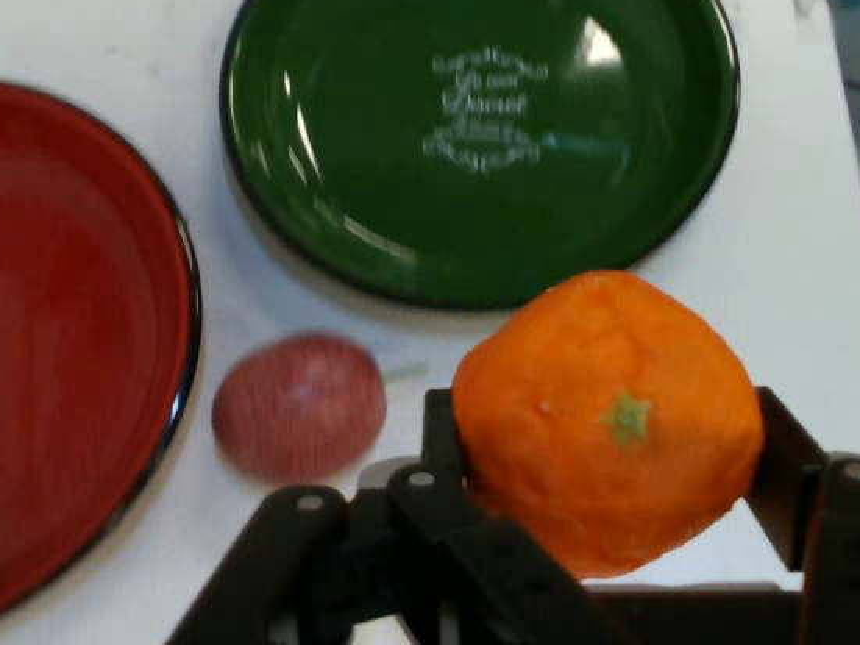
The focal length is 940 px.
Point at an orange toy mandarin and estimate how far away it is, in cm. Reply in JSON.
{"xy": [609, 414], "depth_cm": 15.2}
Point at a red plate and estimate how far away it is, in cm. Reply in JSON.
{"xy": [61, 281], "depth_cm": 41.4}
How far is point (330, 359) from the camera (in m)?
0.35
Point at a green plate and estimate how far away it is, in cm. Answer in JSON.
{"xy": [481, 89], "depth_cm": 44.3}
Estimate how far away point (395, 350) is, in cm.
40.1
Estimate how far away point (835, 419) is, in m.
0.38
